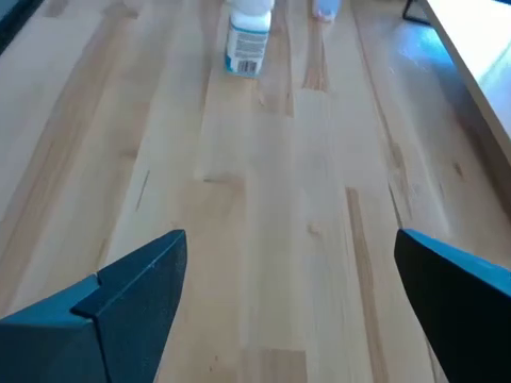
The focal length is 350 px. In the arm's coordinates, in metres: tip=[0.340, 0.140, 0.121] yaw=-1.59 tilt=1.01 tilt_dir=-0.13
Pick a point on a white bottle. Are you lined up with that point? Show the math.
White bottle: pixel (259, 17)
Spot straight below the gripper: (253, 345)
Error right in the image ≈ -0.009 m
Error up in the image ≈ 0.268 m
Image right, in the arm's axes = (cos(yaw), sin(yaw)) = (cos(-1.59), sin(-1.59)) = (-0.019, -1.000)
Image up, in the arm's axes = (-sin(yaw), cos(yaw)) = (1.000, -0.019)
Move = error right × image right + error up × image up = -0.009 × (-0.019, -1.000) + 0.268 × (1.000, -0.019) = (0.268, 0.004) m
Target = tip + move = (0.340, 0.140) + (0.268, 0.004) = (0.608, 0.144) m
Distance to move = √(0.268² + 0.004²) = 0.268 m
Lined up (within 0.02 m)? 0.268 ≥ 0.02, so no
